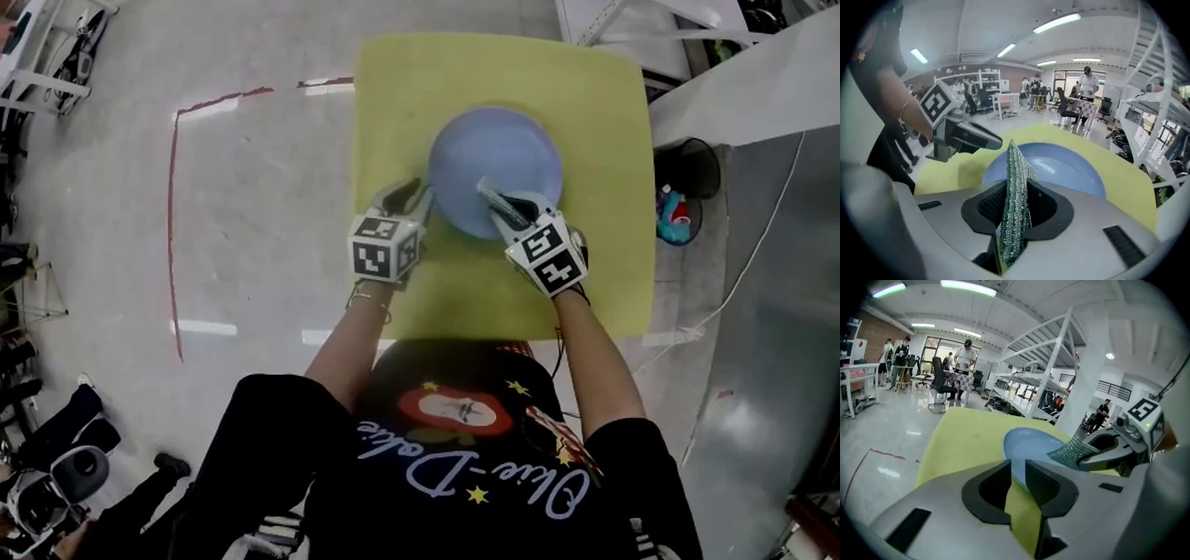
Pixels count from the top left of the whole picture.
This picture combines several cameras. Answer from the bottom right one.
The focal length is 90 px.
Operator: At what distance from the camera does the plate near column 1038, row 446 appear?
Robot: 27.6 cm
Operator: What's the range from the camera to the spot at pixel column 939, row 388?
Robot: 115.7 cm
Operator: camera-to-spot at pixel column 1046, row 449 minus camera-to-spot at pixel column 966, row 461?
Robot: 12.5 cm
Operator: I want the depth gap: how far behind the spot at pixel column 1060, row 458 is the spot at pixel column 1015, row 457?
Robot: 5.9 cm
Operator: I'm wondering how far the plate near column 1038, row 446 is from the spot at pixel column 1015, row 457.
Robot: 10.2 cm
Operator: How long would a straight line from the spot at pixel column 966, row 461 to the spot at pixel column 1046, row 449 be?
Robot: 23.8 cm
